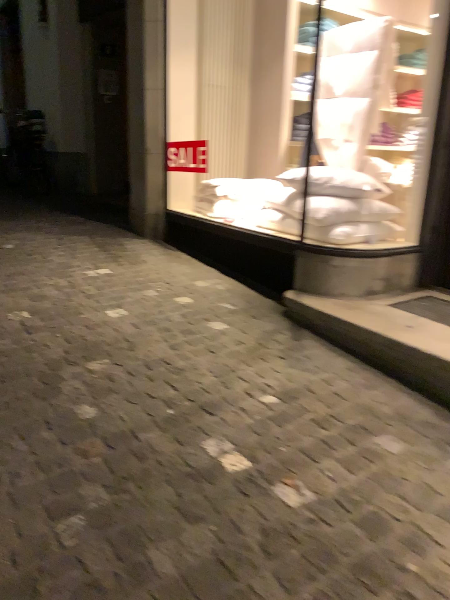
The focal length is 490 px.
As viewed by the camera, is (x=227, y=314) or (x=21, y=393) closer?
(x=21, y=393)

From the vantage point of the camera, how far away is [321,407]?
207cm

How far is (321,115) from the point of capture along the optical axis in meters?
3.88

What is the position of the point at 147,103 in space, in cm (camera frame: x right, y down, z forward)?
(-68, -170, 439)

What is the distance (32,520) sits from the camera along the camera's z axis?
1423mm

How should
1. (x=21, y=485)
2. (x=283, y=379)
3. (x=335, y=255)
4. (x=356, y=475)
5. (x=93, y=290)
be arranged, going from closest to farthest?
1. (x=21, y=485)
2. (x=356, y=475)
3. (x=283, y=379)
4. (x=335, y=255)
5. (x=93, y=290)

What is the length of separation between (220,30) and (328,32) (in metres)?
1.18

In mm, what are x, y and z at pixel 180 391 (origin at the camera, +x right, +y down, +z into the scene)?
(-189, 426, 2143)

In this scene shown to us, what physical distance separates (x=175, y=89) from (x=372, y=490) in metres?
3.78

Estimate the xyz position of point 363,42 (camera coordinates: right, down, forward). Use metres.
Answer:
(0.98, -1.77, 3.47)

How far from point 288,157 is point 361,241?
1850 millimetres

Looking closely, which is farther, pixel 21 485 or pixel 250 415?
pixel 250 415

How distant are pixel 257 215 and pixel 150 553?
2723 mm

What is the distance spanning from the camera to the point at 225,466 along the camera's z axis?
169 centimetres

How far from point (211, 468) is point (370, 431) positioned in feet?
2.20

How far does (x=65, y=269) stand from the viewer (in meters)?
3.58

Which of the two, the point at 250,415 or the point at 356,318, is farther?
the point at 356,318

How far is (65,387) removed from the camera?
6.97 ft

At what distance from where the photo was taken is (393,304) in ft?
9.32

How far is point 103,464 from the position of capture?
1.67 m

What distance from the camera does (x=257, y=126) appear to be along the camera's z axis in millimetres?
4805

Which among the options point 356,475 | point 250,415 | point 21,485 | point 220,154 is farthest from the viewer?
point 220,154

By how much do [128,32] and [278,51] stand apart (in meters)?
1.35
